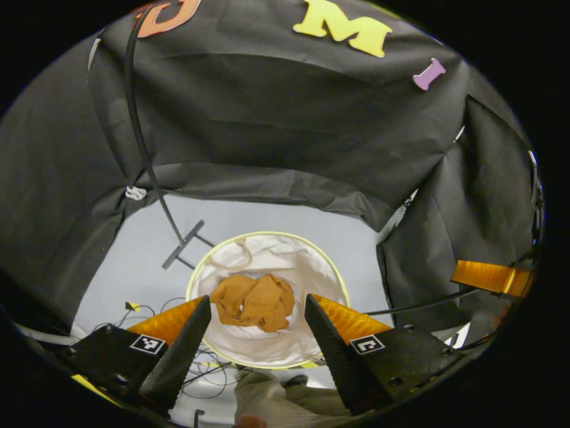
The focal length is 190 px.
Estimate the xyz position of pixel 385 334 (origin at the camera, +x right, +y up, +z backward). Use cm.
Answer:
(5.6, -7.1, -7.1)

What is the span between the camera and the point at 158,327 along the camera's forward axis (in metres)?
0.076

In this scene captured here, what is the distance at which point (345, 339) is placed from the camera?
3.18 inches

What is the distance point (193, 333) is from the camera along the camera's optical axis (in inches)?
3.48

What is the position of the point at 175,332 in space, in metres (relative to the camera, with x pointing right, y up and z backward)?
(-0.062, -0.080, -0.077)

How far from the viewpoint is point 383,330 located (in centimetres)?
8.1

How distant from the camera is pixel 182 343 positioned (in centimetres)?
6.9

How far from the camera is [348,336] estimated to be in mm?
83

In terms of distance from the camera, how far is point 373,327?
87 millimetres

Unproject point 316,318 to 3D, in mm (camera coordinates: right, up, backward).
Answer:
(25, -86, -119)

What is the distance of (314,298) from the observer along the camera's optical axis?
0.143 meters

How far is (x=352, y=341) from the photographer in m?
0.072
